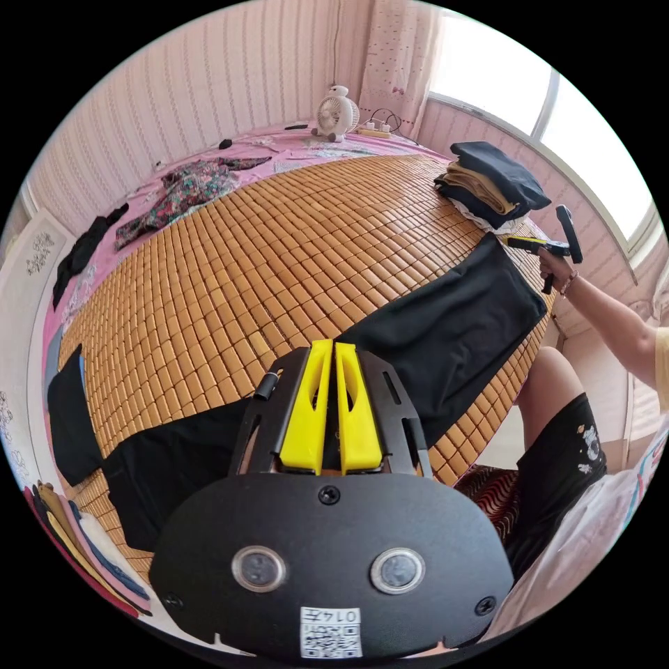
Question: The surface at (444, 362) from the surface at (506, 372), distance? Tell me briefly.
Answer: It's about 5.7 in.

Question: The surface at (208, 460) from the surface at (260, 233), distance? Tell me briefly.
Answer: It's about 16.7 in.

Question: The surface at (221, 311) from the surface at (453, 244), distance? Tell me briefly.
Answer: It's about 20.0 in.

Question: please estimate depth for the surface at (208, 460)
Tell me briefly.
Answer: About 7.8 in from the camera.

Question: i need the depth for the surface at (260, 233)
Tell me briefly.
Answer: 14.3 in, roughly.

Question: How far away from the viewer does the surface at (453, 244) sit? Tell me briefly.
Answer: 15.1 in or so.

